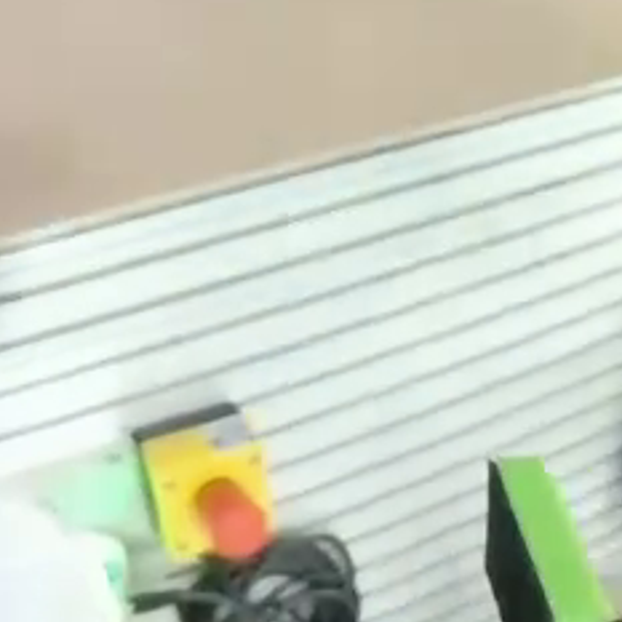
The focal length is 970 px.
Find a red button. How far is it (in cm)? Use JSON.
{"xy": [236, 521], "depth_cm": 56.5}
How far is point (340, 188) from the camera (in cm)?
63.9
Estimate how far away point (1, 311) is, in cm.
58.5
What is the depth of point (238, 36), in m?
0.44
